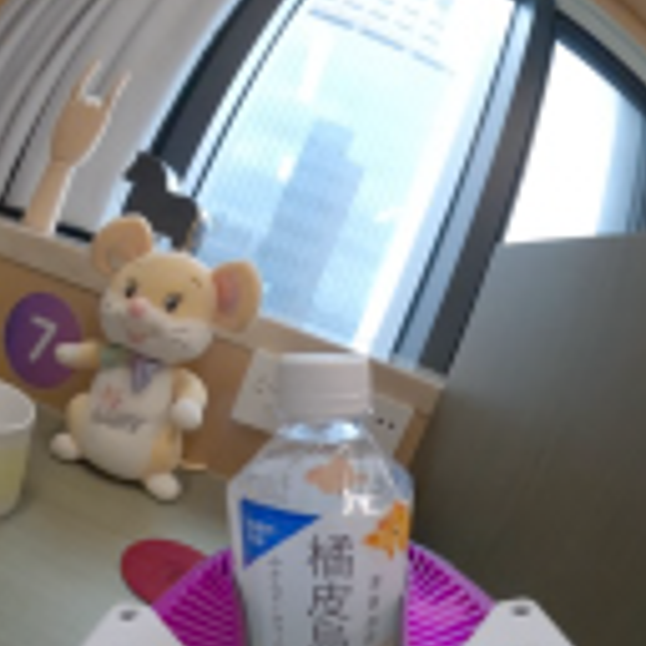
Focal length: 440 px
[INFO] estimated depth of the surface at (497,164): 43.3 inches
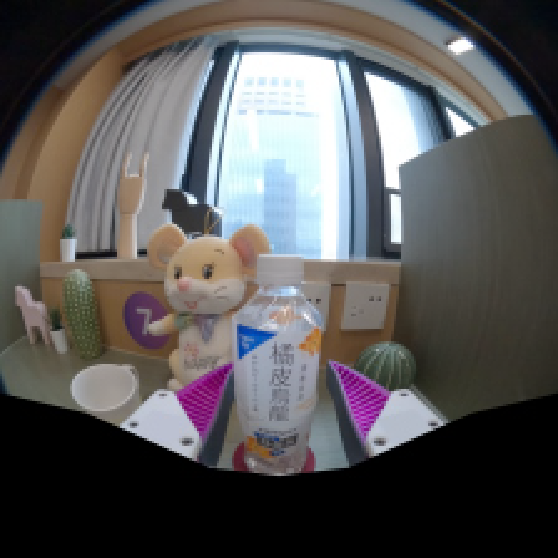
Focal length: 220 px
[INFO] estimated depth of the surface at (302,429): 5.4 inches
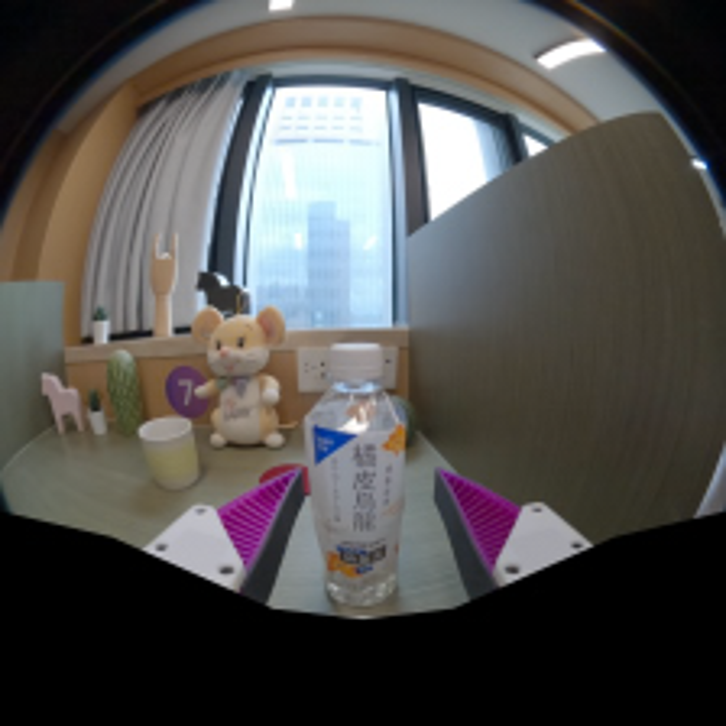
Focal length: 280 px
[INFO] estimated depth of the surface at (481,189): 10.6 inches
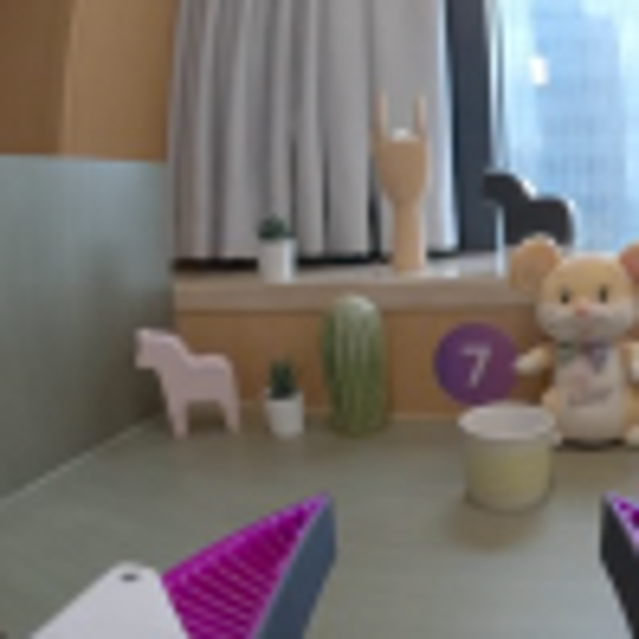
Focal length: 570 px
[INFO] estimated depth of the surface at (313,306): 33.4 inches
